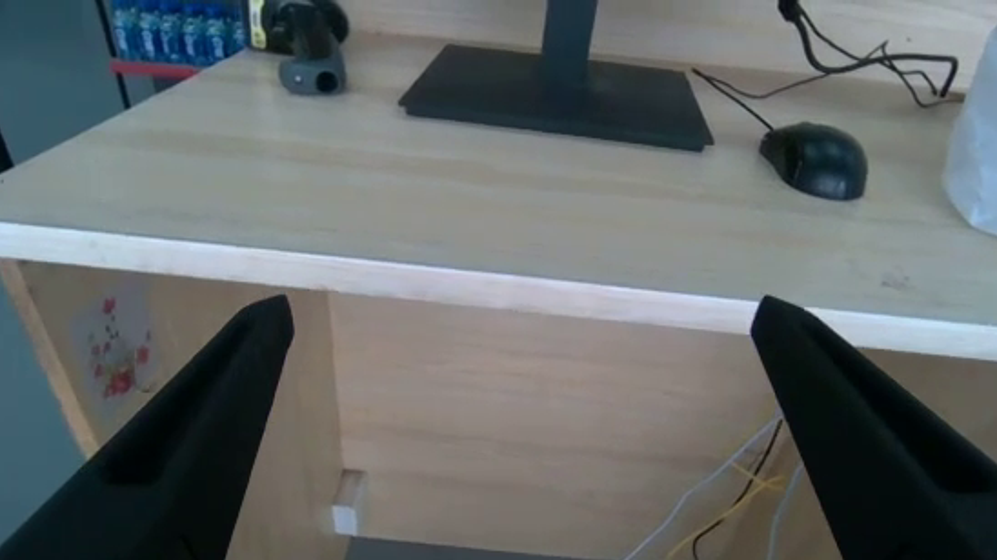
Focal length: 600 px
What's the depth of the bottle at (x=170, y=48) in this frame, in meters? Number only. 1.370
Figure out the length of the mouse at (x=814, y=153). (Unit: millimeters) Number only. 69
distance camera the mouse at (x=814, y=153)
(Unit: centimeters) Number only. 36.7
